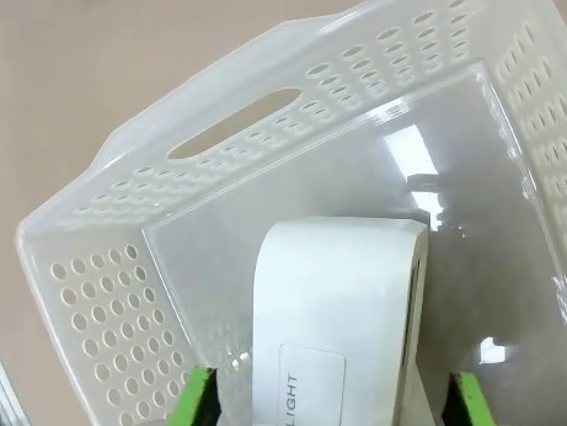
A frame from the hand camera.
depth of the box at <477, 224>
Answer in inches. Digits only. 7.0
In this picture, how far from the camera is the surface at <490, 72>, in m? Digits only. 0.168
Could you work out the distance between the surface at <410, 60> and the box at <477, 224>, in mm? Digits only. 75
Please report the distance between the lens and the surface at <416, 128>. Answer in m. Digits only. 0.184
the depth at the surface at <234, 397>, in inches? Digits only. 8.8
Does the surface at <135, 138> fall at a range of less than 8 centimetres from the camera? no
